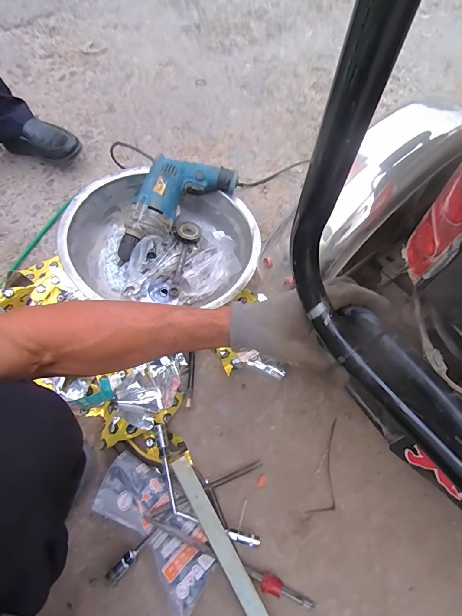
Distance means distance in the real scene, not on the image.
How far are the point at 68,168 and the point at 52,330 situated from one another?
2.437ft

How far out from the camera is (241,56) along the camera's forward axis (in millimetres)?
1146

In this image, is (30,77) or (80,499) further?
(30,77)

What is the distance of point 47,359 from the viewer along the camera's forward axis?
34.6 centimetres

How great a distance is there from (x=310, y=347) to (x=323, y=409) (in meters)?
0.327

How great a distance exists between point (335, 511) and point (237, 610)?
206 millimetres

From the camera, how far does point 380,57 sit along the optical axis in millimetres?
176

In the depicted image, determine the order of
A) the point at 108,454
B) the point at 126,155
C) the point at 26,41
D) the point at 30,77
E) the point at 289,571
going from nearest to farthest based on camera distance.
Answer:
the point at 289,571 < the point at 108,454 < the point at 126,155 < the point at 30,77 < the point at 26,41

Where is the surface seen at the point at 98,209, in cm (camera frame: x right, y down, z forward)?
(-28.4, -20.8, 71.8)

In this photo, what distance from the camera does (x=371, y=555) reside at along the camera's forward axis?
52.1cm

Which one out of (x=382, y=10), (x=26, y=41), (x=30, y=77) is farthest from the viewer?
(x=26, y=41)

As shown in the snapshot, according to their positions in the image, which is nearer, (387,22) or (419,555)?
(387,22)

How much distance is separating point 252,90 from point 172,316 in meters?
0.983

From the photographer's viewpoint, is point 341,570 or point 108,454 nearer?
point 341,570

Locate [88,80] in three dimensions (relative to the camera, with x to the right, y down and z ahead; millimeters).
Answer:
(-468, -744, 1118)

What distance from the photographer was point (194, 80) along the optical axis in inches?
42.73

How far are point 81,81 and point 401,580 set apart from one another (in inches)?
59.22

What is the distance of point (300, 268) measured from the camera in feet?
1.017

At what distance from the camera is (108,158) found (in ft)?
3.053

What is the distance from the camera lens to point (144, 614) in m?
0.486

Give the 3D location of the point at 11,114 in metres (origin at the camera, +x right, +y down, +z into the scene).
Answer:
(-0.549, -0.483, 0.842)

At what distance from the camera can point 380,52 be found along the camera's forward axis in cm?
17.5

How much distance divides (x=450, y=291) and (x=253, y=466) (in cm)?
41.2
